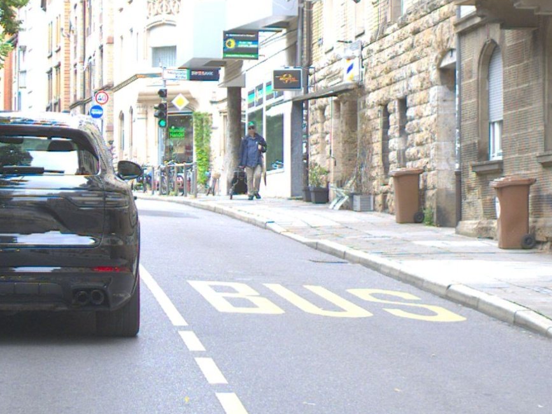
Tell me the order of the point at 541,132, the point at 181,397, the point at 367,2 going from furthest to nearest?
the point at 367,2
the point at 541,132
the point at 181,397

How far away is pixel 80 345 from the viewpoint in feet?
50.5

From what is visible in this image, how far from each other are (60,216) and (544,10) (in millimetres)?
14936

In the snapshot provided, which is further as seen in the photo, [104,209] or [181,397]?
[104,209]

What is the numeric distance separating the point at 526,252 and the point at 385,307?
7.60 meters

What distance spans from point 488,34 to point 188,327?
54.7 feet

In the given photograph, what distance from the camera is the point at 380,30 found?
44754 mm

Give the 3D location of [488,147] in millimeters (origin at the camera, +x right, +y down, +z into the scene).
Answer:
(3179, -892, 32955)

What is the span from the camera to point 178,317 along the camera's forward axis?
18129 millimetres

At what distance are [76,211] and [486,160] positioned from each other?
18.8 m

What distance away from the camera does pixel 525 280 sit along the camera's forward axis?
2271 centimetres

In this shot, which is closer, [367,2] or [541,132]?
[541,132]

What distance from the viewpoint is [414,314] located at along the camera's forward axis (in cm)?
1961

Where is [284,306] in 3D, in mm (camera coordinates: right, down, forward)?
(81, 884, 19597)

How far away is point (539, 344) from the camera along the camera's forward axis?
17.2 metres

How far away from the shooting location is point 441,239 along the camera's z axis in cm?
3118

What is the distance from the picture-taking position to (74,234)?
14.7m

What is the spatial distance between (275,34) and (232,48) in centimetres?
445

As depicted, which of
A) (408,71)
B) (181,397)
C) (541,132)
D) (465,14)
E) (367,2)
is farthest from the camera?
(367,2)

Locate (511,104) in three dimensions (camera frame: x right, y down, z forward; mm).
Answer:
(3461, -1494, 32283)

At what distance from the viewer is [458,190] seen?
1426 inches

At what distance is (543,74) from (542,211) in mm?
2153

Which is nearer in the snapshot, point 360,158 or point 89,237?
point 89,237
